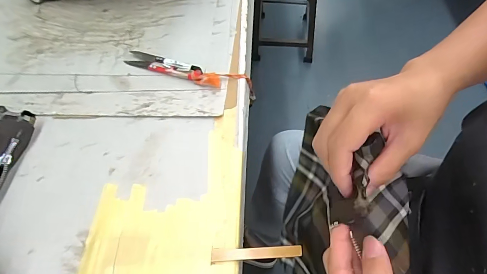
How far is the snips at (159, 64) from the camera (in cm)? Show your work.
Edge pixels: (130, 57), (202, 74)
Actual size ≈ 9.3 cm
Size in pixels = √((202 − 130)² + (74 − 57)²) = 74 px
Focal length ≈ 320 px
Distance = focal length × actual size / size in pixels = 320 × 9.3 / 74 = 40.2 cm
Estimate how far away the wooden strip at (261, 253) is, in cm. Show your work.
Edge pixels: (210, 256), (302, 252)
Actual size ≈ 8.2 cm
Size in pixels = √((302 − 210)² + (256 − 252)²) = 92 px
Distance = focal length × actual size / size in pixels = 320 × 8.2 / 92 = 28.5 cm
